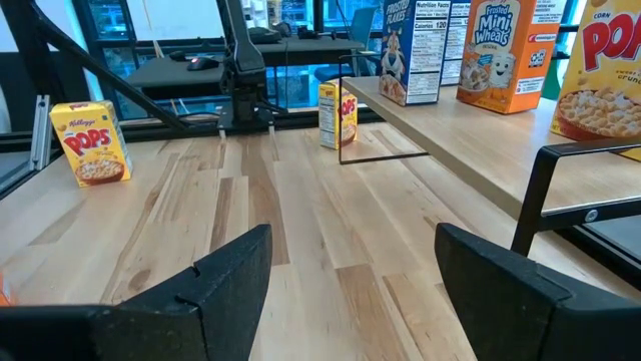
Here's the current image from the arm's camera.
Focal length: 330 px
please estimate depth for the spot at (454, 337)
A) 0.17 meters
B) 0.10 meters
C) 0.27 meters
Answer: C
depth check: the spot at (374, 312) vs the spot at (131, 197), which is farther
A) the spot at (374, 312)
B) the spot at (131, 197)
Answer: B
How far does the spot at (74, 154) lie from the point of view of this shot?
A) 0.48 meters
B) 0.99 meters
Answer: A
